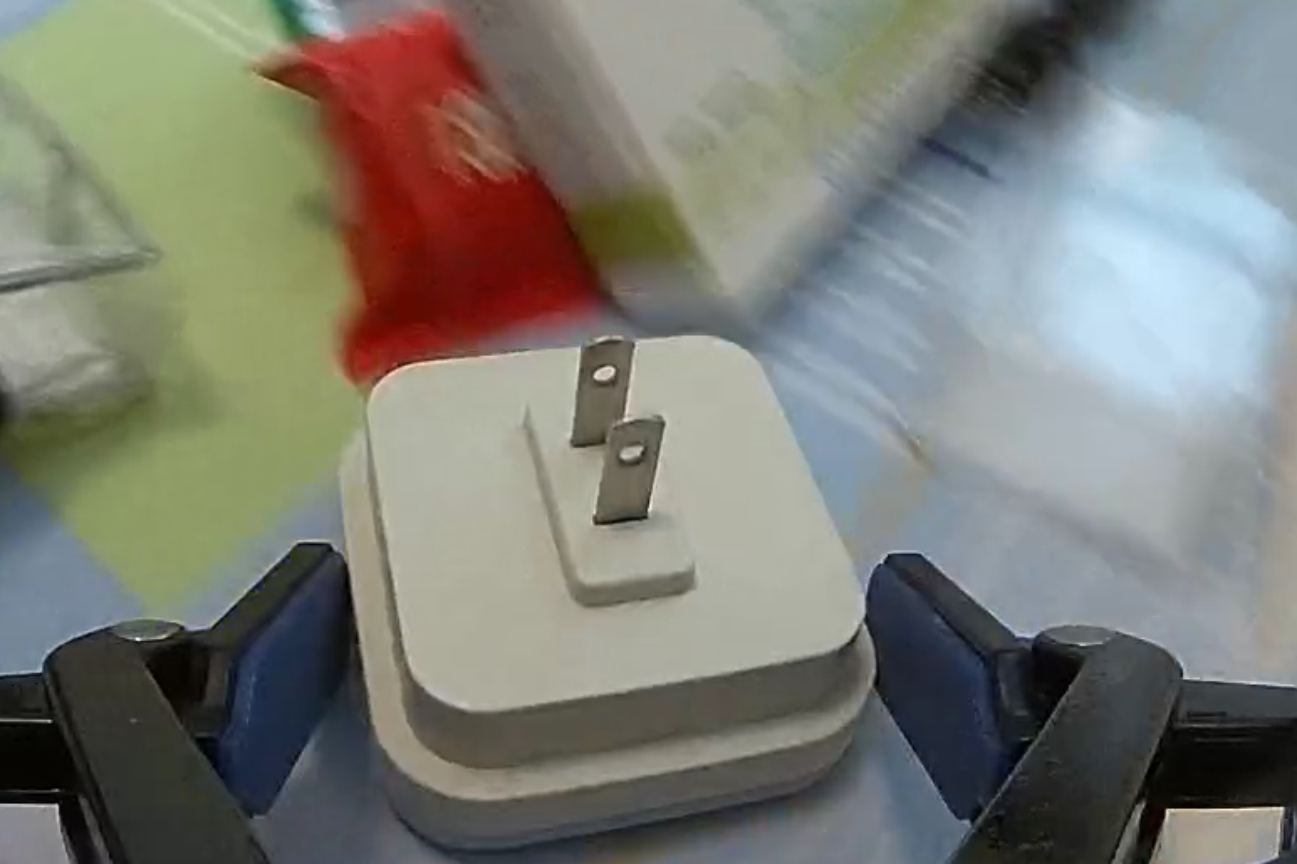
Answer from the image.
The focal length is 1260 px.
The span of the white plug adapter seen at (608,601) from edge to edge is 5.3 centimetres.
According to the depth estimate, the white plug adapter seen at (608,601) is 12.3 centimetres from the camera.
